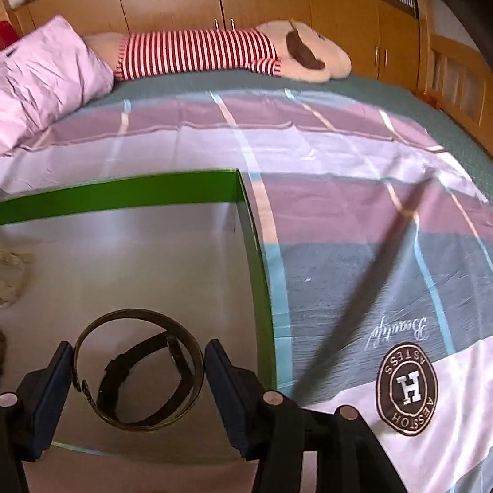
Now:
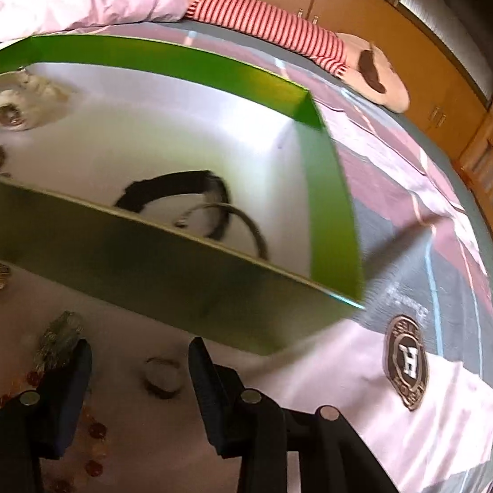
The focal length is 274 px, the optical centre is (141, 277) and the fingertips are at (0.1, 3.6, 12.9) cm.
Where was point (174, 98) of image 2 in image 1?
[123, 227]
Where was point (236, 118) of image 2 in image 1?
[183, 222]
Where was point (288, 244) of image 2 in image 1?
[245, 355]
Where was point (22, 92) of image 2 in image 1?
out of view
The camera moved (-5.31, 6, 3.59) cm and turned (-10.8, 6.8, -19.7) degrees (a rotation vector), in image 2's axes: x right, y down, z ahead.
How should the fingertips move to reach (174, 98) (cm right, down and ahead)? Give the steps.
In image 1: (123, 227)
Lens distortion: too large to triangulate
Depth ≈ 21.4 cm
Right of the camera ≈ 3.1 cm
Down from the camera ≈ -16.6 cm
From the fingertips = (right, down, depth) - fingertips = (3.1, -16.6, 21.4) - (0.1, 3.6, 12.9) = (3.0, -20.2, 8.5) cm
Is that point where the fingertips would close? no
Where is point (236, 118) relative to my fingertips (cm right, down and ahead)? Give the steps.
In image 1: (183, 222)
Lens distortion: too large to triangulate
Depth ≈ 20.9 cm
Right of the camera ≈ 8.7 cm
Down from the camera ≈ -14.6 cm
From the fingertips = (right, down, depth) - fingertips = (8.7, -14.6, 20.9) - (0.1, 3.6, 12.9) = (8.6, -18.2, 8.0) cm
Is that point where the fingertips would close? no
